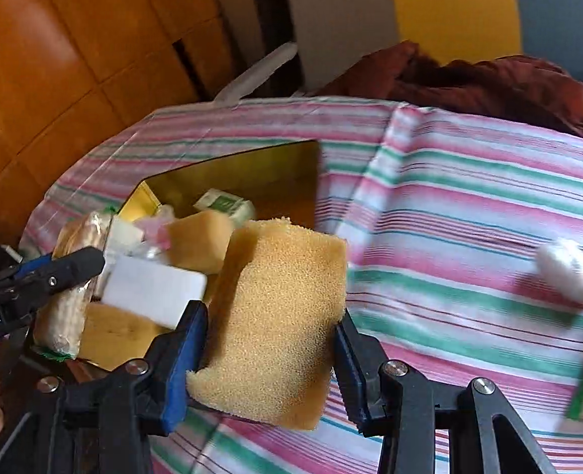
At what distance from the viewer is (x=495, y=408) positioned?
0.058m

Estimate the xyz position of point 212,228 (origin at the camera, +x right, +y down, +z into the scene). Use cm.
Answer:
(-7.4, -0.8, 28.8)

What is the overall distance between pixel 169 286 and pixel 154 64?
3.589 feet

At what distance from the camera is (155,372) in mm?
72

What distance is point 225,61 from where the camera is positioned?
128.2 centimetres

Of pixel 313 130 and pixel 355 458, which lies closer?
pixel 355 458

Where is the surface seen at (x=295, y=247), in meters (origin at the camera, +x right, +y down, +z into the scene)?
(0.002, 0.004, 0.109)

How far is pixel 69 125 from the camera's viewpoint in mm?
769

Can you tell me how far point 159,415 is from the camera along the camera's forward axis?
0.061m

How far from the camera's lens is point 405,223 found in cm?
28.8

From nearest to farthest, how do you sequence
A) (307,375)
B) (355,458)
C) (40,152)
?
(307,375) → (355,458) → (40,152)

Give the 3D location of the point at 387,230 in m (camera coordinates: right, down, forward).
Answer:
(0.093, -0.006, 0.293)

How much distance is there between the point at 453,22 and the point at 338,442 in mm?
960

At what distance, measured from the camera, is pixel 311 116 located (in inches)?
18.88

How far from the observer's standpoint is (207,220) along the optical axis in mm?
290

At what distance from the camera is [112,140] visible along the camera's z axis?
2.609 feet

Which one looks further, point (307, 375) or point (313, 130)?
point (313, 130)

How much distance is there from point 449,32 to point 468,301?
2.697 feet

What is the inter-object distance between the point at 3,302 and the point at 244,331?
0.377 ft

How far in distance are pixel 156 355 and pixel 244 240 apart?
0.052 metres

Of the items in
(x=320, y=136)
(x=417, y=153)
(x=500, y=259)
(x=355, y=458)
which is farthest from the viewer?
(x=320, y=136)

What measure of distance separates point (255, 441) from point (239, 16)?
1580 mm

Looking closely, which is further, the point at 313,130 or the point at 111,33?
the point at 111,33
